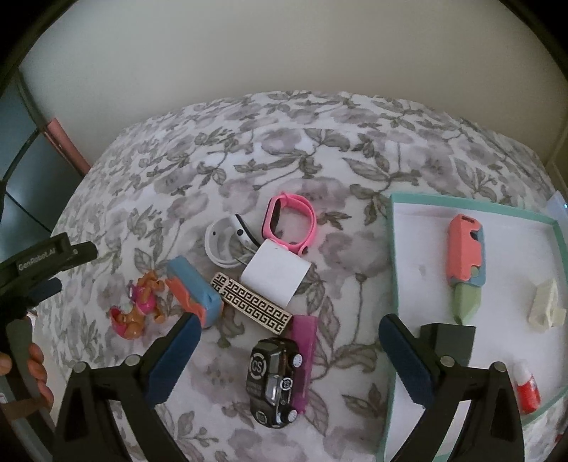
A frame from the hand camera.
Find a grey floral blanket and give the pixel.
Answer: x=284, y=149
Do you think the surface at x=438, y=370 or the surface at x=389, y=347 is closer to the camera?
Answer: It looks like the surface at x=438, y=370 is nearer.
